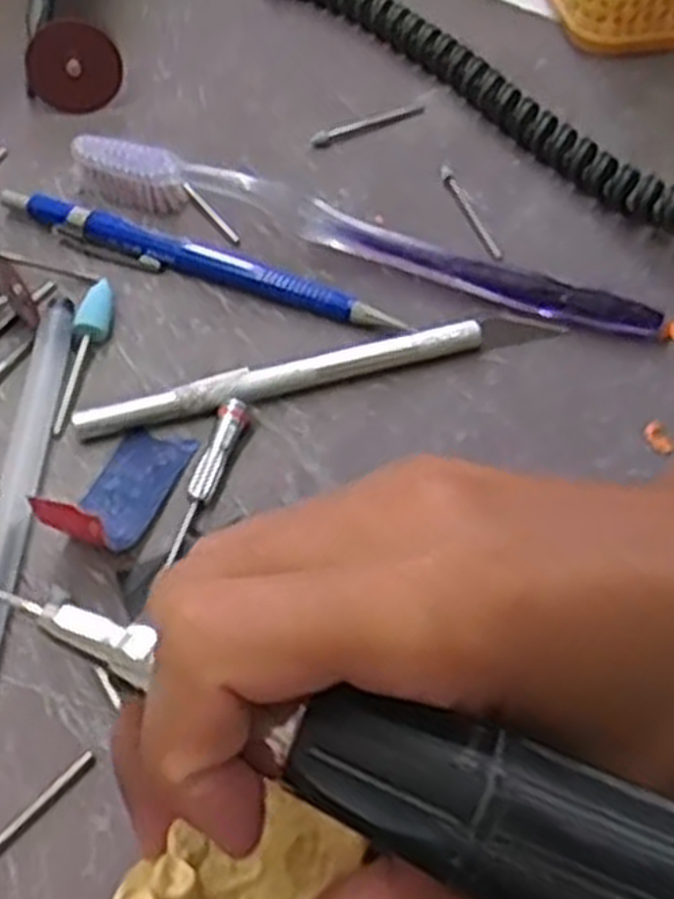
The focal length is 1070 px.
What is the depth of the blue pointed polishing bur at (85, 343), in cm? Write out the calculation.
Edge pixels: (90, 286), (62, 432)
Physical size ≈ 4.2 cm
Size in pixels = √((90 − 62)² + (432 − 286)²) = 149 px
Depth = focal length × physical size ÷ size in pixels = 1070 × 4.2 ÷ 149 = 30.2 cm
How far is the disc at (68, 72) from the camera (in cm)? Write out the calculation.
Edge pixels: (24, 67), (123, 67)
Physical size ≈ 3.4 cm
Size in pixels = 123 − 24 = 99 px
Depth = focal length × physical size ÷ size in pixels = 1070 × 3.4 ÷ 99 = 36.7 cm
